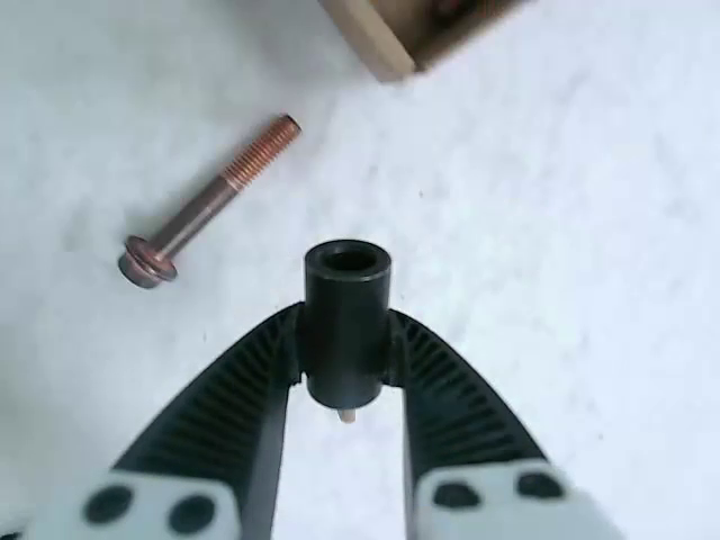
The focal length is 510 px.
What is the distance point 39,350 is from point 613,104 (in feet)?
0.736

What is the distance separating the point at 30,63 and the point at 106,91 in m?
0.025

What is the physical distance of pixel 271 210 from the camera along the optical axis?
0.596 ft

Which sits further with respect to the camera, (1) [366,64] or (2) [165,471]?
(1) [366,64]

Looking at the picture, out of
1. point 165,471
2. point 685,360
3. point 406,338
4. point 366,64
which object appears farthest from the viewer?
point 685,360

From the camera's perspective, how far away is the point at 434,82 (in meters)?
0.178

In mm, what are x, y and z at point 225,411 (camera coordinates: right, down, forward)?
(-28, 27, 96)

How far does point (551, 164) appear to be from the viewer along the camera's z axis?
185 millimetres

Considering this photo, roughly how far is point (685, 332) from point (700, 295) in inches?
0.62

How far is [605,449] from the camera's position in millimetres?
214

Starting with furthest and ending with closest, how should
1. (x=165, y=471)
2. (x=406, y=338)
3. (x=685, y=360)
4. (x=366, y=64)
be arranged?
(x=685, y=360) → (x=366, y=64) → (x=406, y=338) → (x=165, y=471)

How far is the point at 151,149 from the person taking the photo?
173 millimetres

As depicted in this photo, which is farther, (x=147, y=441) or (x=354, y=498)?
(x=354, y=498)

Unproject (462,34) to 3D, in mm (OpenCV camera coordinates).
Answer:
(28, -73, 158)

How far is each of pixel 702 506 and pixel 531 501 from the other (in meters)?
0.206

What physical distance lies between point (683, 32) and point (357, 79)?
0.117 m

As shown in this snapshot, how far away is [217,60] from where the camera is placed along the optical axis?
170mm

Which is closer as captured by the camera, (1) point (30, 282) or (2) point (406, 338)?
(2) point (406, 338)

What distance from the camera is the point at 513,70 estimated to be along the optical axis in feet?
0.586

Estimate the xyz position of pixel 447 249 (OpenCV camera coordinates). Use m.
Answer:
(0.028, -0.008, 0.189)

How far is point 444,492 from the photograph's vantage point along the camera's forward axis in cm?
7.7

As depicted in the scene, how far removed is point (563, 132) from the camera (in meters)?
0.183

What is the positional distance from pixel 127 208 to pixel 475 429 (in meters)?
0.142
